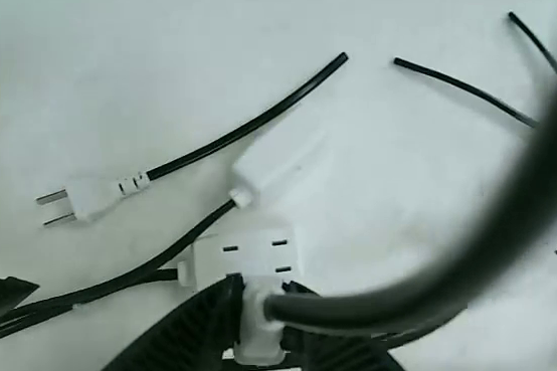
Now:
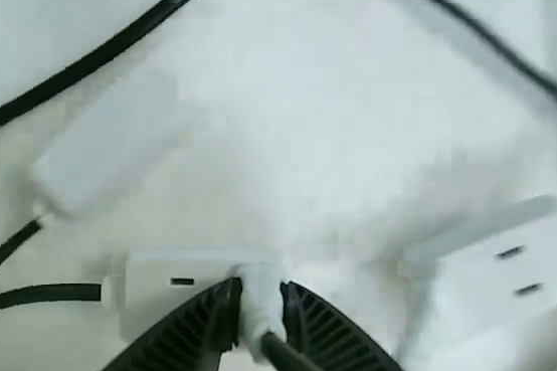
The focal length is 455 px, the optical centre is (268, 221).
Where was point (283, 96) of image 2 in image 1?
[376, 137]
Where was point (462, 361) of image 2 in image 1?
[524, 319]
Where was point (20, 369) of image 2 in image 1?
hidden
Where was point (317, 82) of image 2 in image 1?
[399, 129]
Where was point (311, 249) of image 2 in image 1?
[401, 235]
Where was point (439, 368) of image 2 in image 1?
[506, 324]
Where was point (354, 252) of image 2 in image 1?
[433, 237]
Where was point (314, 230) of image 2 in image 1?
[402, 222]
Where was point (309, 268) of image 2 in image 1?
[400, 248]
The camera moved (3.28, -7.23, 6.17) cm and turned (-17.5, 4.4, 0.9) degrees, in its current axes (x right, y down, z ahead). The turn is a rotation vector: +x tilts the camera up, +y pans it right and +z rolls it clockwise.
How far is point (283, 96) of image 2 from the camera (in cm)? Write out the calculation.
In image 1: (376, 137)
Lens distortion: small
Corrected for the turn = (376, 137) rotated by (17.5, -4.4, -0.9) degrees = (347, -19)
Parallax in y = -19 - 96 = -115 px
Pixels from centre = -19 - 221 = -240 px
Depth = (focal length × move down - pixels from centre × move ahead) / parallax = (455 × (-7.23) - (-240) × 6.17) / (-115) = (-3289.65 - (-1480.8)) / (-115) = -1808.85 / (-115) = 15.7 cm
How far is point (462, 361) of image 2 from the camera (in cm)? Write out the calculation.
In image 1: (524, 319)
Lens distortion: small
Corrected for the turn = (524, 319) rotated by (17.5, -4.4, -0.9) degrees = (476, 174)
Parallax in y = 174 - 361 = -187 px
Pixels from centre = 174 - 221 = -47 px
Depth = (focal length × move down - pixels from centre × move ahead) / parallax = (455 × (-7.23) - (-47) × 6.17) / (-187) = (-3289.65 - (-289.99)) / (-187) = -2999.66 / (-187) = 16.0 cm
